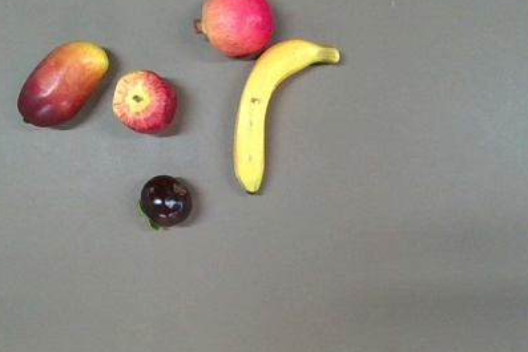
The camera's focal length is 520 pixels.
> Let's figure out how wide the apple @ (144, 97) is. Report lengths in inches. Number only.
2.7
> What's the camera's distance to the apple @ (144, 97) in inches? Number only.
22.2
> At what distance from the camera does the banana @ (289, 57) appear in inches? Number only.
22.8
